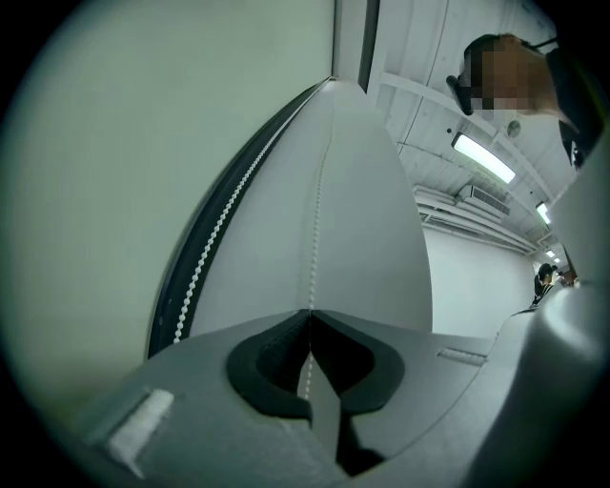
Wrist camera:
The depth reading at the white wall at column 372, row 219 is 15.1 centimetres.
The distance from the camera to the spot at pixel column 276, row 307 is 12.1 centimetres.
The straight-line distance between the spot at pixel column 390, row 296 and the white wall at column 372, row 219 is 8.3 centimetres.
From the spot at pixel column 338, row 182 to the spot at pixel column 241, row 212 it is 12.7 centimetres.
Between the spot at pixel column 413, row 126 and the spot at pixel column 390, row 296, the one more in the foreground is the spot at pixel column 390, row 296.
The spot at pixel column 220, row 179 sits 14.7 centimetres from the camera.
